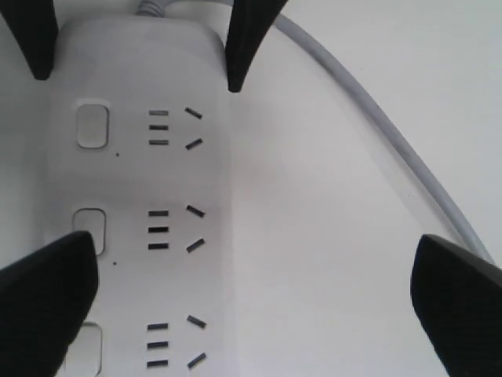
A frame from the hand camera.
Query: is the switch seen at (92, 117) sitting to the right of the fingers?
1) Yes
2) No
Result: 2)
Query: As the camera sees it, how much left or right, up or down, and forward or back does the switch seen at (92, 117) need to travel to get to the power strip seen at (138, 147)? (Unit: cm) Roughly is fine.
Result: Right by 2 cm, down by 1 cm, forward by 0 cm
